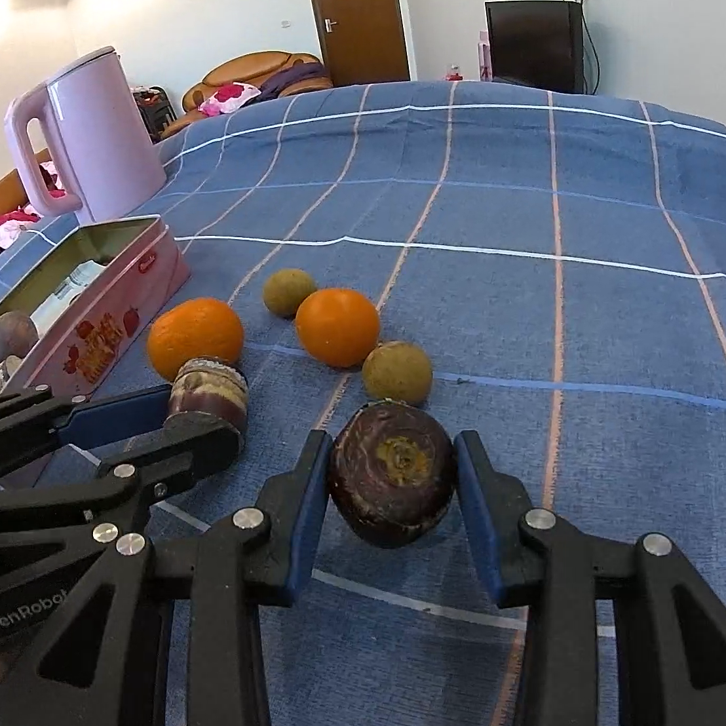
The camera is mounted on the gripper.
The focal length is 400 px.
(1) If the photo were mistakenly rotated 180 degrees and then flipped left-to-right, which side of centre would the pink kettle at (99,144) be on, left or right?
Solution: Left
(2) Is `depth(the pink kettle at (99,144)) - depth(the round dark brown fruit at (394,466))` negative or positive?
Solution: Positive
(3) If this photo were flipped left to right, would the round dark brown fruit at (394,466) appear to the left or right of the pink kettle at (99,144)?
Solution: Left
